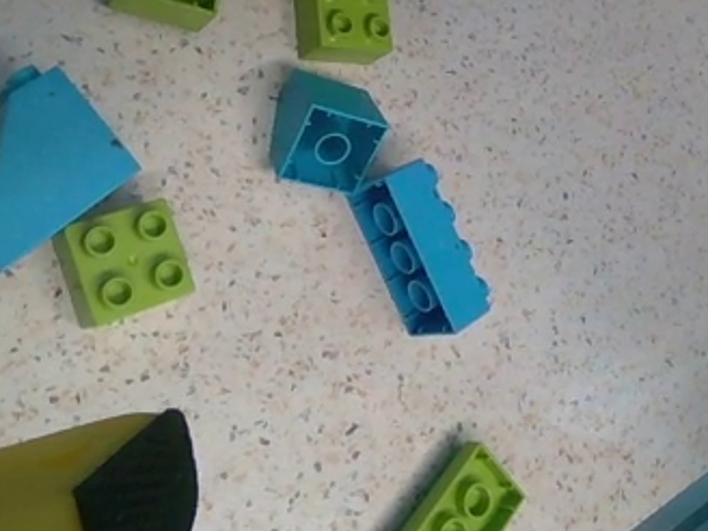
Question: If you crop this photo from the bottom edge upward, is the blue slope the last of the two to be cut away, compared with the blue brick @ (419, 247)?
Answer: Yes.

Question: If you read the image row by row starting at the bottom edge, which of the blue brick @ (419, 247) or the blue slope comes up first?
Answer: The blue brick.

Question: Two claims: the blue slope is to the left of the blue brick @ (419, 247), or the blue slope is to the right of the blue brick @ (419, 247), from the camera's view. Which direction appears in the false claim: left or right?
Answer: Right.

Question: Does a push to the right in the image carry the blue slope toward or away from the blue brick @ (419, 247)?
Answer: Toward.

